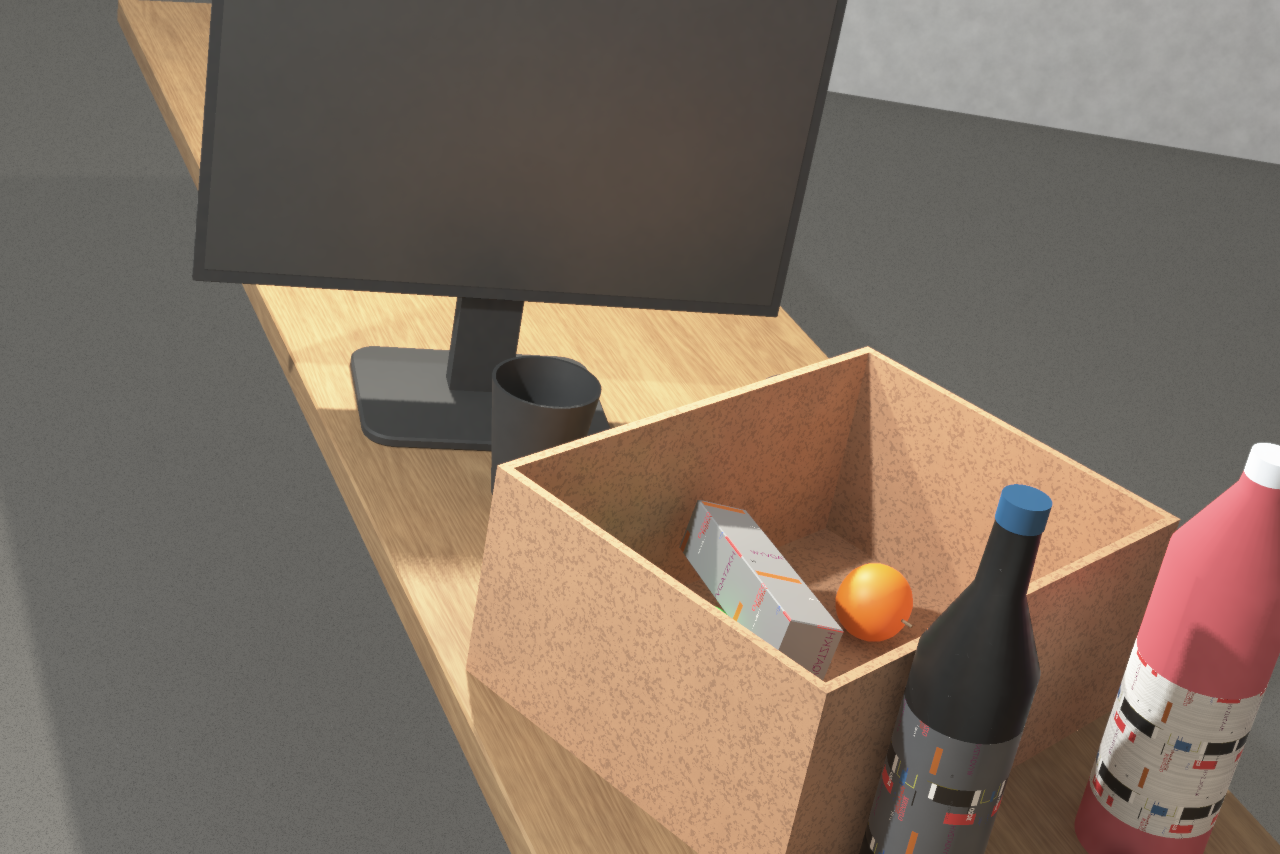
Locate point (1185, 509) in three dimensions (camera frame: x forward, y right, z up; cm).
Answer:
(336.9, 89.7, -13.6)

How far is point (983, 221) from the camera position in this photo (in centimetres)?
437.9

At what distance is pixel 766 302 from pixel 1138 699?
600mm

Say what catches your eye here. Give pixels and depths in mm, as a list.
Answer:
- cup (536, 421): 1618 mm

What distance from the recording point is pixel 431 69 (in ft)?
5.42

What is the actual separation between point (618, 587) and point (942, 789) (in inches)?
9.58

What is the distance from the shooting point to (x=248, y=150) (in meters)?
1.66

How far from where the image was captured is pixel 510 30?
165.1 centimetres

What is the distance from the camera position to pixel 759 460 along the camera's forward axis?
1.60 metres

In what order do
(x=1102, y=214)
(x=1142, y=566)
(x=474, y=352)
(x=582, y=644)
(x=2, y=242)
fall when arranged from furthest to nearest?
(x=1102, y=214), (x=2, y=242), (x=474, y=352), (x=1142, y=566), (x=582, y=644)

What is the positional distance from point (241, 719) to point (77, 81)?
2144mm

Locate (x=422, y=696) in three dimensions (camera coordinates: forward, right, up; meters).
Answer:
(2.575, -0.273, -0.339)

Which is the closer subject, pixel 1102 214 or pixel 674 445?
pixel 674 445

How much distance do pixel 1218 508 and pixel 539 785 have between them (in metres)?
0.48

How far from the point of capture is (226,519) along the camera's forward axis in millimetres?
2857

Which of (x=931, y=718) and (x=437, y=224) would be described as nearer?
(x=931, y=718)

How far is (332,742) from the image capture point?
2465mm

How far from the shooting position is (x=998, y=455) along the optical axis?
5.184ft
